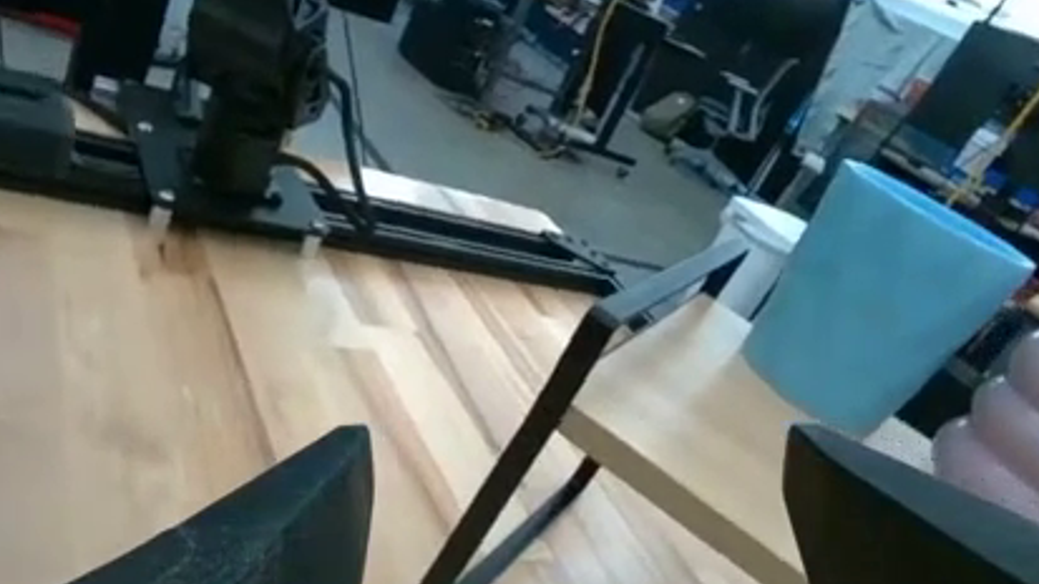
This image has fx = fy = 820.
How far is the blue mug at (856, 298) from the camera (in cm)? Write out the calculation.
Real span ~ 7.6 cm
Endpoints: (788, 258), (948, 352)
Span in the image = sqrt((948 - 788)**2 + (352 - 258)**2) = 186 px
Depth = focal length * real span / span in the image = 820 * 7.6 / 186 = 33.5 cm
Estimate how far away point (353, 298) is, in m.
0.577
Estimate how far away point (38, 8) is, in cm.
72.8
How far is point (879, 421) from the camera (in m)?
0.364
